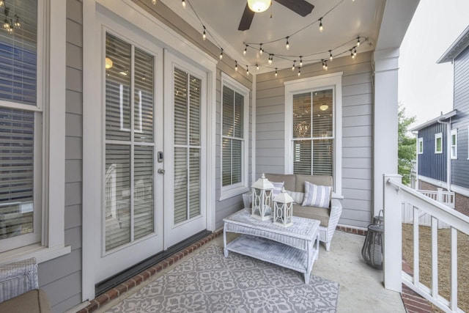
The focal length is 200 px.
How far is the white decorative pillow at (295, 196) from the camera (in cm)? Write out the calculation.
Edge pixels: (286, 191), (304, 193)
True size ~ 29.4 cm
Size in the image = sqrt((304 - 286)**2 + (193 - 191)**2) = 18 px
Depth = focal length * true size / size in the image = 200 * 29.4 / 18 = 326.7 cm
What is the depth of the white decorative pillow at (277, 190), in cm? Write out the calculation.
Edge pixels: (273, 181), (273, 198)
True size ~ 27.6 cm
Size in the image = 198 - 181 = 17 px
Depth = focal length * true size / size in the image = 200 * 27.6 / 17 = 324.7 cm
